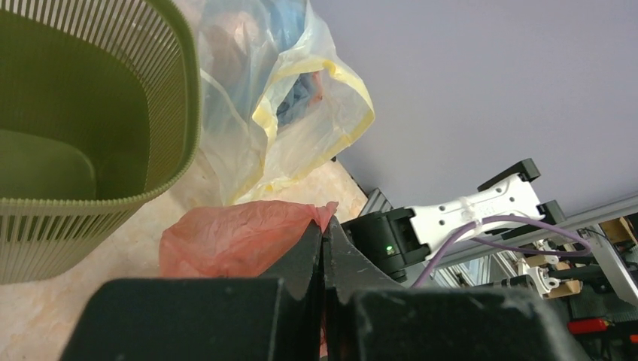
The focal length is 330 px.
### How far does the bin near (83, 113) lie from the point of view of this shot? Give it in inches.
about 16.6 inches

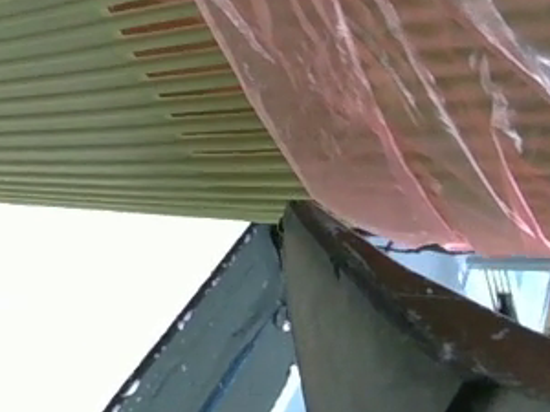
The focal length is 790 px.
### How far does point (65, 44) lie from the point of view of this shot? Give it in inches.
about 6.2 inches

